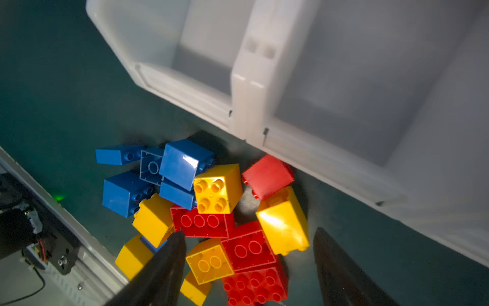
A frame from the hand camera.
If the arm swaps the places of the blue lego located at (124, 189) and the red lego located at (269, 175), which way does the red lego located at (269, 175) travel in the image, right or left? Return JSON.
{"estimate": "left"}

With a barrier placed midway between the blue lego located at (124, 189) and the yellow lego located at (218, 187), which side of it in the image, left or right, would the arm reach to grab the yellow lego located at (218, 187)? Return JSON.
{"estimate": "right"}

